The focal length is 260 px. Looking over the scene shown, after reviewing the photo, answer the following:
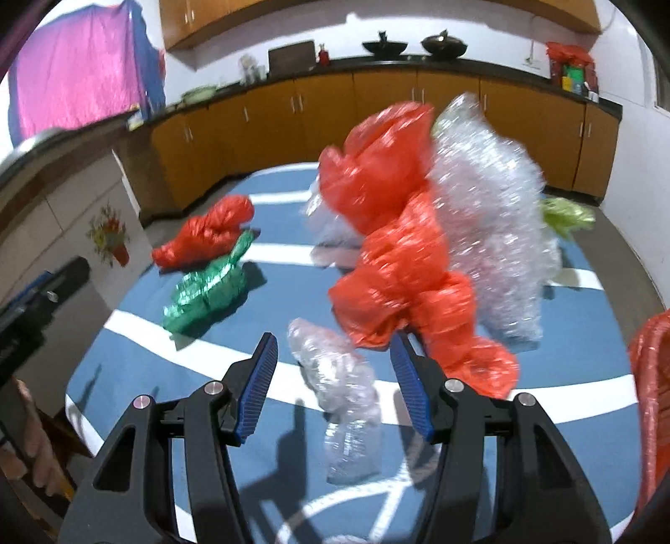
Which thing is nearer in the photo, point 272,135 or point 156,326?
point 156,326

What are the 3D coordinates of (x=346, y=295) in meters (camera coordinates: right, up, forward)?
(0.007, -0.016, 0.169)

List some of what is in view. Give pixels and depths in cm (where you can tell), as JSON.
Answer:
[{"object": "larger red bag", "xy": [402, 260], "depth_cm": 15.1}, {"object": "pale green scrap", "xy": [565, 216]}]

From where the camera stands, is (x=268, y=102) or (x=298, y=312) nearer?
(x=298, y=312)

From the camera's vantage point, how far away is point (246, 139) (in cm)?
163.9

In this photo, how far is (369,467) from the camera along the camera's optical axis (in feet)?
0.356

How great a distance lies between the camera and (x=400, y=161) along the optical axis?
16.0 centimetres

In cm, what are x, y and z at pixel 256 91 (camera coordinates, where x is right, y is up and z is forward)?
(-52.5, 120.9, 136.3)

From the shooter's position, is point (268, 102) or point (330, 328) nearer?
point (330, 328)

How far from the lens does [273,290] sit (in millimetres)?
223

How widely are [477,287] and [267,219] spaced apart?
10.25 inches

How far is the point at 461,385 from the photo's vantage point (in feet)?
0.238

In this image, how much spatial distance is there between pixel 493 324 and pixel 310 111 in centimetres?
165.6

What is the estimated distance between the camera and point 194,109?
137.3 cm

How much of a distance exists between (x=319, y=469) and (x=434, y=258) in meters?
0.139

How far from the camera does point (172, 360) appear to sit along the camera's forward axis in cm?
17.3

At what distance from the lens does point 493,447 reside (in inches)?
3.98

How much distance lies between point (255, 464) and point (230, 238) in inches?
8.64
